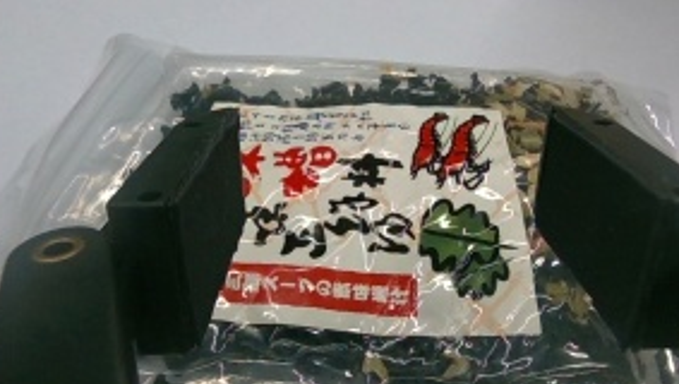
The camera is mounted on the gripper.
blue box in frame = no
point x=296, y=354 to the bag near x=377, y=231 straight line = 46 millimeters
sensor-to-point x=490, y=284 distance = 157 millimeters
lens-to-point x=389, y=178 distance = 186 millimeters
